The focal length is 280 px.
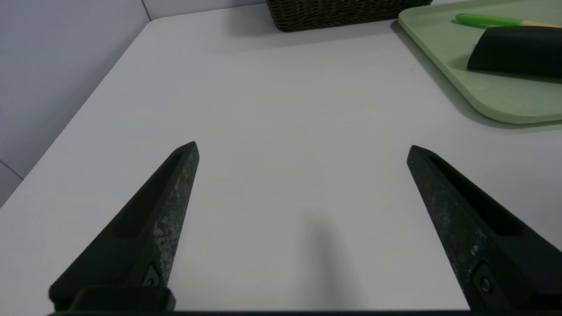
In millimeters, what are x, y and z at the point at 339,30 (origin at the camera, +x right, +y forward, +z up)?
(87, 416, 191)

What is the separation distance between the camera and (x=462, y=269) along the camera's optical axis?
0.09 metres

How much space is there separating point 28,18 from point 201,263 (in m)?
0.34

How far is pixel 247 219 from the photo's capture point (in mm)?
203

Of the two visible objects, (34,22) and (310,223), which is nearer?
(310,223)

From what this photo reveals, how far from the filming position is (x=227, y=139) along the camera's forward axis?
0.27 metres

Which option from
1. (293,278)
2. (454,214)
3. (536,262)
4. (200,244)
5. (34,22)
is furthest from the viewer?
(34,22)

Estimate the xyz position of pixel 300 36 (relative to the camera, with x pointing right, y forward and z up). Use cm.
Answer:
(3.0, 41.4, 18.1)

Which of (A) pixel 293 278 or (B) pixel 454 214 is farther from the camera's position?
(A) pixel 293 278

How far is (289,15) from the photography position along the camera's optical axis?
1.330ft

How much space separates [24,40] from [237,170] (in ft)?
0.94

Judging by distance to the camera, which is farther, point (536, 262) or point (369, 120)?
point (369, 120)

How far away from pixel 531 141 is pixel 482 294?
210 mm

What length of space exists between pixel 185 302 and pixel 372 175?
0.15 meters

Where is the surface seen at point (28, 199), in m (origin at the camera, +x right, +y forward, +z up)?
(-0.218, 0.242, -0.035)

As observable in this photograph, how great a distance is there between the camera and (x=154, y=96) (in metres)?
0.34

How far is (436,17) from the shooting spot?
1.325 feet

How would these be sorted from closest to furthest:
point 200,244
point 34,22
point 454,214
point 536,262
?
point 536,262
point 454,214
point 200,244
point 34,22

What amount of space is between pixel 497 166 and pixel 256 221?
0.604 feet

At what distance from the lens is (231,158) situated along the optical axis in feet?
0.82

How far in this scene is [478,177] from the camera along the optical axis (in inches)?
8.06

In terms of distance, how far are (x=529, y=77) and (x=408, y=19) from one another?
0.19m

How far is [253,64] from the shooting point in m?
0.37
